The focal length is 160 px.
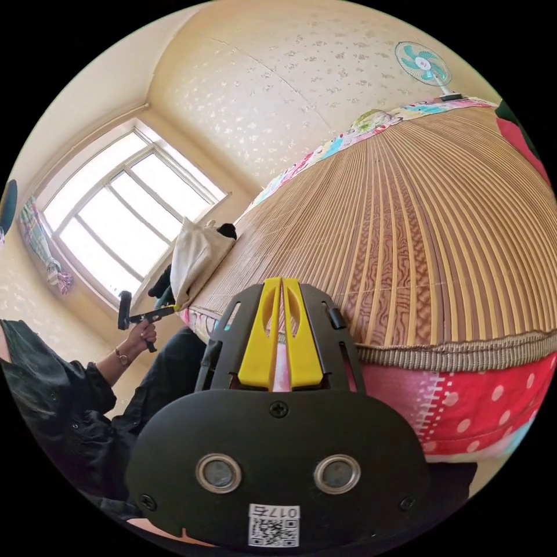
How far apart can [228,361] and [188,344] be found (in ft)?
1.692

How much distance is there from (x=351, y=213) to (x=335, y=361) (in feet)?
0.691

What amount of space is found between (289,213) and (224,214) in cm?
175.8

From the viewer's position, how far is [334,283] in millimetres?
149

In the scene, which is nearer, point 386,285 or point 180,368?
point 386,285

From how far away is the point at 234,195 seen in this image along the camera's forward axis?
1.958 metres

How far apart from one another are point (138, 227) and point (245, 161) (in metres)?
1.549

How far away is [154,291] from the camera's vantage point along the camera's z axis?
0.768m

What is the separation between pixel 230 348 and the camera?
0.069 meters

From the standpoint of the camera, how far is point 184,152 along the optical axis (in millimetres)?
1570

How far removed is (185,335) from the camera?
497 mm

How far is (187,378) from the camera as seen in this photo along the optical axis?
1.280 feet

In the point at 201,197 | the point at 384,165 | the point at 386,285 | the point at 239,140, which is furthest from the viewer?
the point at 201,197

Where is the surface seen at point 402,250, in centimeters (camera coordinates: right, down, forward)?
(10.5, -2.7, 11.3)

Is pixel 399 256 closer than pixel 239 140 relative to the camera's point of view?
Yes

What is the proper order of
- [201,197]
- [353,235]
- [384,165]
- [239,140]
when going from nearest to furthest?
[353,235] < [384,165] < [239,140] < [201,197]

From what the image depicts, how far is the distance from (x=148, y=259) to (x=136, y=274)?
0.231 metres

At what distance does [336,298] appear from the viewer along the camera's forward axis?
0.136 meters

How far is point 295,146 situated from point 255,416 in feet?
6.378

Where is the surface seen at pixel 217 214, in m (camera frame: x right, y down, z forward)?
(-0.756, -0.854, 1.831)

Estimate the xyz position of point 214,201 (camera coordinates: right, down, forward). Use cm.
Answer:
(-87.9, -113.1, 197.5)

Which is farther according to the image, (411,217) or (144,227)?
(144,227)

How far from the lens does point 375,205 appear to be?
179 mm
